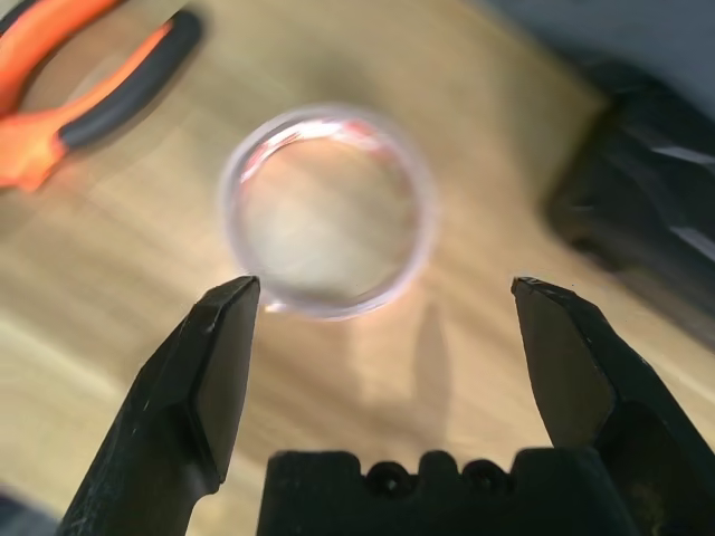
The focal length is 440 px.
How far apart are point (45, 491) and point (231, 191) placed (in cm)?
13.8

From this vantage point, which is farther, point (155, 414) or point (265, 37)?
point (265, 37)

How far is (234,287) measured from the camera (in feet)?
0.375

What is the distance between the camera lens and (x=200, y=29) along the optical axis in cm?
19.0

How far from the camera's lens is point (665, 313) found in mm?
221

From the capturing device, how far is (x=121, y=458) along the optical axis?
65 mm

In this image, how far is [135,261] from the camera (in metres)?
0.182

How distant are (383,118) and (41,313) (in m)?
0.165

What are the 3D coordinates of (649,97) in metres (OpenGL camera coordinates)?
(0.131, 0.074, -0.195)

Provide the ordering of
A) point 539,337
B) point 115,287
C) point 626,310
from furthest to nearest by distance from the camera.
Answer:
point 626,310
point 115,287
point 539,337

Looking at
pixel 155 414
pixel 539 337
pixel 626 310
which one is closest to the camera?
pixel 155 414

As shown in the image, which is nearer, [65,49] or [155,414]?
[155,414]

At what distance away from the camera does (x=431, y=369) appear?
0.656 ft

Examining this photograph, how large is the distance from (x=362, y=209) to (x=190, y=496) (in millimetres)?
141

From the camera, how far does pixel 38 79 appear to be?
181 mm

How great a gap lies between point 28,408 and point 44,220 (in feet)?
0.242

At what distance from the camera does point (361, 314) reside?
196 mm

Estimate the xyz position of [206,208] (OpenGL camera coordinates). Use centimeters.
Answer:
(-6.2, 2.4, -18.8)

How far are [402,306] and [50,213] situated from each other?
151mm

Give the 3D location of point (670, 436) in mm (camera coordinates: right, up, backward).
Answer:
(49, -27, -68)

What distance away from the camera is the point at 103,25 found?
18.7 cm

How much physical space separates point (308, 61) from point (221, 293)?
13.5 centimetres

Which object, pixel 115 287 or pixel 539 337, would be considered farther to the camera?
pixel 115 287
